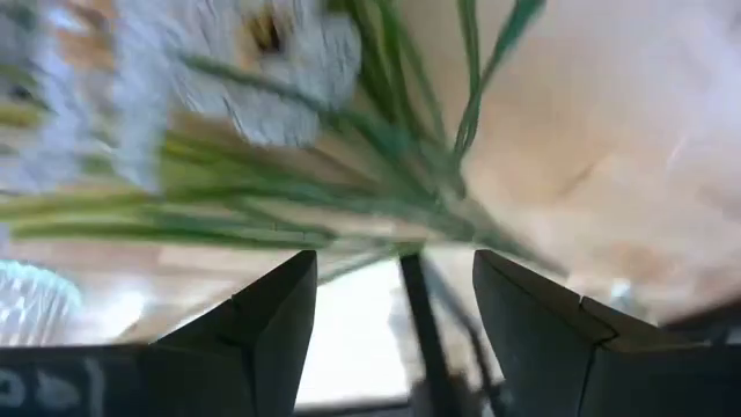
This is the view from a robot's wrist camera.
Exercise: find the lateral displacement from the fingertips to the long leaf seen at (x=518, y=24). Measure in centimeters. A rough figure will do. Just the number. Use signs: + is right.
3
